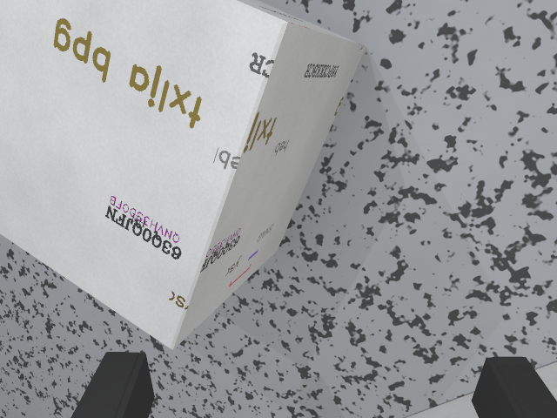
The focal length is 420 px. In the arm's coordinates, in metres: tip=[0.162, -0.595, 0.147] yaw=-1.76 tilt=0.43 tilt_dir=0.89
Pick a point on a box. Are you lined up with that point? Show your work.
Box: pixel (161, 144)
Going straight down, the gripper lands at: (371, 259)
Offset right in the picture ≈ -0.045 m
Offset up in the picture ≈ 0.064 m
Picture right, in the arm's axes = (cos(yaw), sin(yaw)) = (cos(-1.76), sin(-1.76)) = (-0.188, -0.982)
Picture up, in the arm's axes = (-sin(yaw), cos(yaw)) = (0.982, -0.188)
Move = offset right × picture right + offset up × picture up = -0.045 × (-0.188, -0.982) + 0.064 × (0.982, -0.188) = (0.071, 0.032) m
New position = tip + move = (0.162, -0.595) + (0.071, 0.032) = (0.233, -0.563) m
Length of the move = √(0.071² + 0.032²) = 0.078 m
Lined up (within 0.02 m)? 0.078 ≥ 0.02, so no
